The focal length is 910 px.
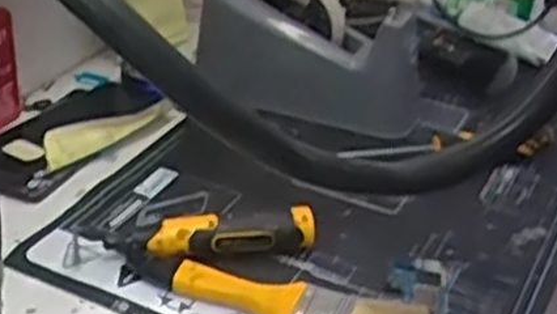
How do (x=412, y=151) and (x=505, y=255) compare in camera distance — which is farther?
(x=412, y=151)

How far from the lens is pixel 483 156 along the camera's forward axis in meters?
0.42

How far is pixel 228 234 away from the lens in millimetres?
639

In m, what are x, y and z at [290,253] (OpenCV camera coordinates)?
(0.009, 0.068, 0.650)

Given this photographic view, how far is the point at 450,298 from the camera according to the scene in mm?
622

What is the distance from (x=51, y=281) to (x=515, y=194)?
1.234 feet

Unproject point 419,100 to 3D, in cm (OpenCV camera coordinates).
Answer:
(13.1, -5.3, 85.4)

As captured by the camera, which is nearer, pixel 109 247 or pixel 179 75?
pixel 179 75

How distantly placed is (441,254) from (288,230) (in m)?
0.12

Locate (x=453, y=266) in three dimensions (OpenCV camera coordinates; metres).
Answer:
(0.125, 0.078, 0.655)

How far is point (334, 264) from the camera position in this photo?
2.147 feet

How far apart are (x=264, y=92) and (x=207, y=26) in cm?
8.1

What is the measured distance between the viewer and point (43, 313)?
0.59m

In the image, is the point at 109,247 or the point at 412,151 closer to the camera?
the point at 109,247

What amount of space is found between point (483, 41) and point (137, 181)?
0.46 metres

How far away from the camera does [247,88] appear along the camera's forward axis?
0.87m

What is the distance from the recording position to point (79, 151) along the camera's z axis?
0.73 m

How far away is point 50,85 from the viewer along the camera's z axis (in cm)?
83.7

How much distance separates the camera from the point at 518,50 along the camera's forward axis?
1.02 m

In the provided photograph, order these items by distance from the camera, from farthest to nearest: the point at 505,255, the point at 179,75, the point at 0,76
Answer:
the point at 0,76, the point at 505,255, the point at 179,75

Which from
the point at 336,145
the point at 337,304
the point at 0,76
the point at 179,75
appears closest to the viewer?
the point at 179,75

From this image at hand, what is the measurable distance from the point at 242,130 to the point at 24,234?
33.5cm

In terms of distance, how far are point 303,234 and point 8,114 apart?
30.8 cm
